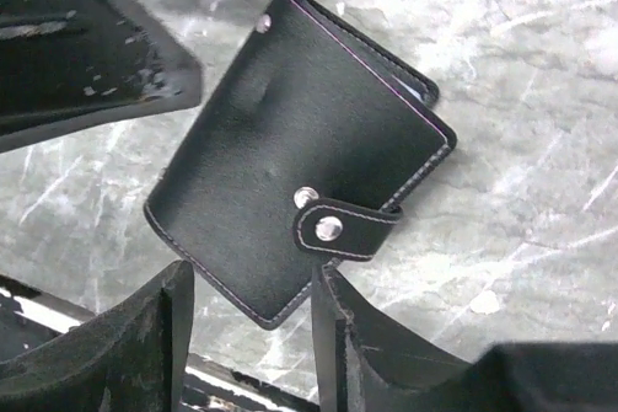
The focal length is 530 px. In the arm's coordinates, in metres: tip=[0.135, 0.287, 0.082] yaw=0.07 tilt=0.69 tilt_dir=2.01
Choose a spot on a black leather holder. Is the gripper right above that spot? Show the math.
Black leather holder: at (315, 121)
Where the gripper would land: (295, 232)
Gap right in the image ≈ 0.005 m
Gap up in the image ≈ 0.040 m
Image right, in the arm's axes = (cos(yaw), sin(yaw)) = (cos(0.07), sin(0.07)) = (0.998, 0.070)
Image up, in the arm's axes = (-sin(yaw), cos(yaw)) = (-0.070, 0.998)
Move = gap right × image right + gap up × image up = 0.005 × (0.998, 0.070) + 0.040 × (-0.070, 0.998) = (0.002, 0.040) m
Target = tip + move = (0.135, 0.287) + (0.002, 0.040) = (0.137, 0.327) m
Distance to move = √(0.002² + 0.040²) = 0.040 m
Lined up (within 0.02 m)? 0.040 ≥ 0.02, so no
